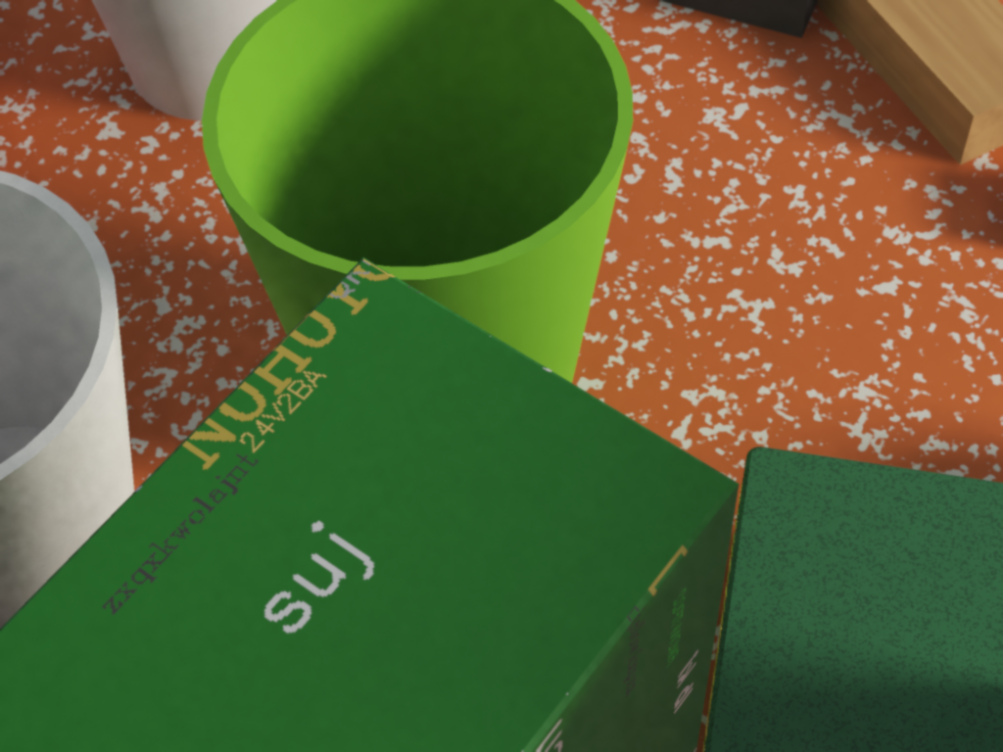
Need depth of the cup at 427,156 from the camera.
The cup at 427,156 sits about 0.42 m away.
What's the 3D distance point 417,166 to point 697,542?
Just about 0.20 m.
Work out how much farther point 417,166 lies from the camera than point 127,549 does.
My estimate is 0.18 m.
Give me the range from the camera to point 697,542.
That's 0.24 m.
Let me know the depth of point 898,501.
Looks like 0.38 m.
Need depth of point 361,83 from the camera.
Roughly 0.40 m from the viewpoint.
